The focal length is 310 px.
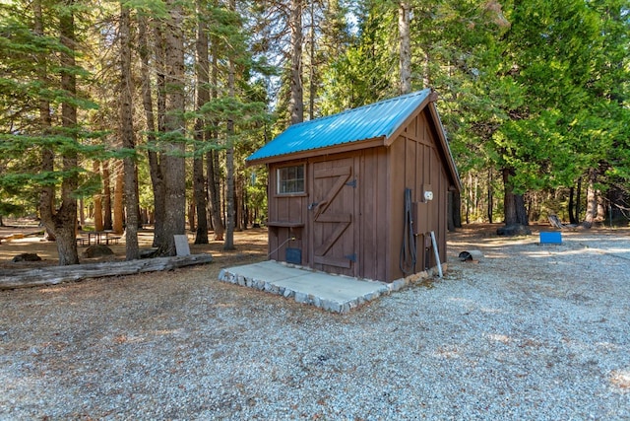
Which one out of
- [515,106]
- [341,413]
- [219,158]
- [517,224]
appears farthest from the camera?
[219,158]

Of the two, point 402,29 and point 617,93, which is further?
point 617,93

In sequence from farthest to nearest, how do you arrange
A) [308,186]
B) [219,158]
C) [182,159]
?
[219,158] → [182,159] → [308,186]

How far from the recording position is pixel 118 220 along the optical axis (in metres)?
16.8

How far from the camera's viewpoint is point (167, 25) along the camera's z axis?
7.90m

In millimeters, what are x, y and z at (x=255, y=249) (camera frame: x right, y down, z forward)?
(-2028, 1341, 10555)

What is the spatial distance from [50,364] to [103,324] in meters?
1.00

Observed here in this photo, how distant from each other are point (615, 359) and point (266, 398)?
352cm

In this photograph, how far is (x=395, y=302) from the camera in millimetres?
4883

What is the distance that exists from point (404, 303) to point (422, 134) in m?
3.40

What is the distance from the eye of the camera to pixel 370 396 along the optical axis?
2.57 metres

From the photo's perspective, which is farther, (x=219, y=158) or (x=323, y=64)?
(x=219, y=158)

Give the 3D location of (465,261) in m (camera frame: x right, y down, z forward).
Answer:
(4.02, 1.37, 8.30)

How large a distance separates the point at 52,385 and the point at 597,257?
11259 millimetres

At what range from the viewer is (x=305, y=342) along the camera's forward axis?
139 inches

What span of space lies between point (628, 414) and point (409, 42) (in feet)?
31.2

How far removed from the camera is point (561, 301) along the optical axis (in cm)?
501

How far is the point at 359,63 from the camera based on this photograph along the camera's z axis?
1246cm

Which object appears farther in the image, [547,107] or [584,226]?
[584,226]

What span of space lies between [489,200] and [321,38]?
19.5 m

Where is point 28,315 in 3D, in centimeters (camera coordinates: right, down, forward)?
(-403, 148, 436)

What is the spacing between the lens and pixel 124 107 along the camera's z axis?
7383 millimetres

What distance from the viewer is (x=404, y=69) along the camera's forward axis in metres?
9.26
